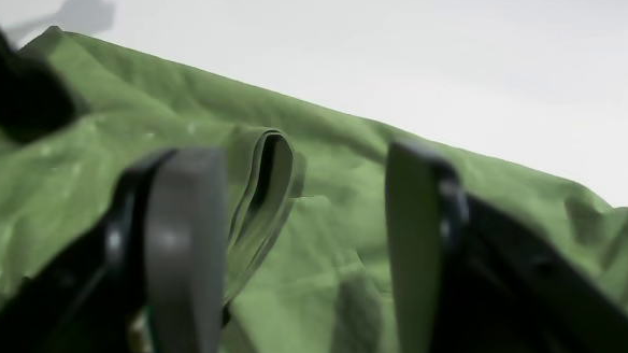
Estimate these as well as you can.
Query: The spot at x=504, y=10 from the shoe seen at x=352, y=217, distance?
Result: I don't see the shoe anywhere in the frame.
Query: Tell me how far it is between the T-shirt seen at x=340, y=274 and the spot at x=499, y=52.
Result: 17.7 centimeters
